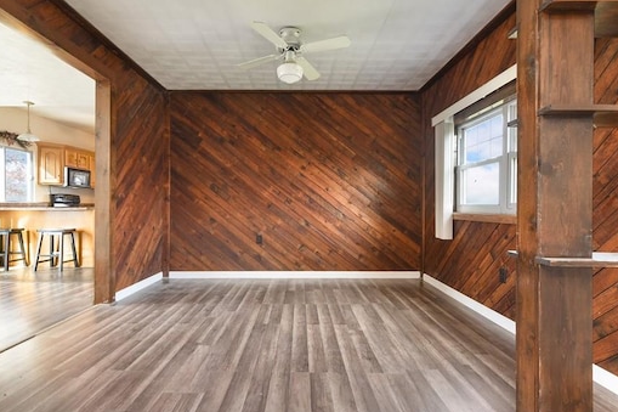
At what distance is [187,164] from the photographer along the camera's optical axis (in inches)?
200

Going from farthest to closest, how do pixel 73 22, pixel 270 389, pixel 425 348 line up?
pixel 73 22 → pixel 425 348 → pixel 270 389

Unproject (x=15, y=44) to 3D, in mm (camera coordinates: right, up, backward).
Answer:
(-3021, 1651, -3563)

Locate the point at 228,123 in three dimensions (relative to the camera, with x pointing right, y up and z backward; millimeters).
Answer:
(-1169, 1187, -5079)

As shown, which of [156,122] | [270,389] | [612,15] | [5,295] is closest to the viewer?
[612,15]

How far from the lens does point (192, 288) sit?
14.4ft

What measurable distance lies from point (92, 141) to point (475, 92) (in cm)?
789

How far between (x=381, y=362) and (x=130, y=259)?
3.24m

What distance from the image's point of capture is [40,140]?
6.60 m

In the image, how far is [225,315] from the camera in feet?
10.7

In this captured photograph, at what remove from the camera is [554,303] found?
4.63 feet

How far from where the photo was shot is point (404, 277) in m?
5.04

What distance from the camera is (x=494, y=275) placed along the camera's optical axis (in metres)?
3.23

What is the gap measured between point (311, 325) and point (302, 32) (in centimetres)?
270

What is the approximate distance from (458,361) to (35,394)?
2513 millimetres

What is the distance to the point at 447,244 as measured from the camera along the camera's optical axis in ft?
14.0

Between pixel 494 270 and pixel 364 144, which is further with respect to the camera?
pixel 364 144

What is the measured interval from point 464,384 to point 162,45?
398 cm

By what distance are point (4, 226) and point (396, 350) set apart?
6.54 m

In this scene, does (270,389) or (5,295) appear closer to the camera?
(270,389)

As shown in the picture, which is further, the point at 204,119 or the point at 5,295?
the point at 204,119

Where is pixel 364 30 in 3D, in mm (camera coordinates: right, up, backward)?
(520, 1639, -3377)

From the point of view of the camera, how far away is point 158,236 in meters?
4.85
